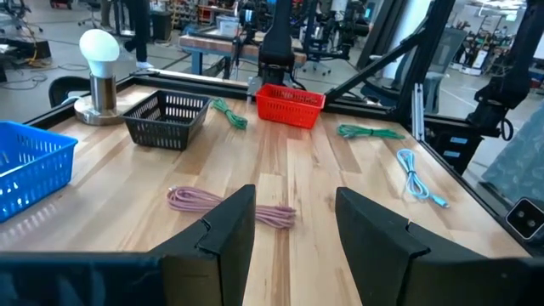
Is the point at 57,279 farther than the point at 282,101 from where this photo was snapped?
No

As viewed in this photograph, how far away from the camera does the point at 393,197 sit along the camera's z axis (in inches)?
16.81

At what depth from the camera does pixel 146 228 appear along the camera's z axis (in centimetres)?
30.0

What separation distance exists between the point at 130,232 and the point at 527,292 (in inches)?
12.68

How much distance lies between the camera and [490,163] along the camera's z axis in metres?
2.801

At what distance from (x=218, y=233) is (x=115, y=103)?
1.810ft

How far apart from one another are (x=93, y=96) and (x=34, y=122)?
0.098m

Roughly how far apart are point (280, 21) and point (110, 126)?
1.454ft

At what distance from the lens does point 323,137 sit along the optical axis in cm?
60.1

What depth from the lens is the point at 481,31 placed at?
3614 millimetres

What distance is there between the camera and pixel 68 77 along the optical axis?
1.840 feet

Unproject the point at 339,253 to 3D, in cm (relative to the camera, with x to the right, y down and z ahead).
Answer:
(7.4, 11.0, 30.8)

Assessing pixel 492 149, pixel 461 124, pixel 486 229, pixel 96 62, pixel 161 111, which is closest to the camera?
pixel 486 229

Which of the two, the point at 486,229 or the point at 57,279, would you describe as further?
the point at 486,229

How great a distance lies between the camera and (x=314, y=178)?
442 millimetres

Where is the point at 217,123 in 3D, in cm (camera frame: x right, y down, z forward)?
(-12.0, -6.7, 58.3)

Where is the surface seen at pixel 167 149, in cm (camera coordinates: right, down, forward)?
(-17.8, -1.1, 45.8)

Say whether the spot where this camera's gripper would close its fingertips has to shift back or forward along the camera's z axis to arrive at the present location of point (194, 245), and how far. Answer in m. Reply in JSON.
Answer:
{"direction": "back", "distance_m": 0.047}

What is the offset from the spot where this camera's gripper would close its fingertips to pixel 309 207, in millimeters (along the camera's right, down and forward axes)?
(39, 52, 265)

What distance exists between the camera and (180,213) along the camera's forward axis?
327mm

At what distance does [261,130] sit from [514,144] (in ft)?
9.934

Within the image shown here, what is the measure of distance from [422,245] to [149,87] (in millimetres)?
781

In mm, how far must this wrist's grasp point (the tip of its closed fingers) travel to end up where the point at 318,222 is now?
254

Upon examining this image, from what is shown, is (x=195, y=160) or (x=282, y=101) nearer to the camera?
(x=195, y=160)

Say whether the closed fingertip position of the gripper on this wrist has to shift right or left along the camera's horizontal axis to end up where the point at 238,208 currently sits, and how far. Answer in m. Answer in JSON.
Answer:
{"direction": "left", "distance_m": 0.021}

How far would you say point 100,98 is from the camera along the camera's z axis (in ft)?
1.623

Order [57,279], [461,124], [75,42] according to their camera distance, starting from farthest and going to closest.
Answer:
[75,42], [461,124], [57,279]
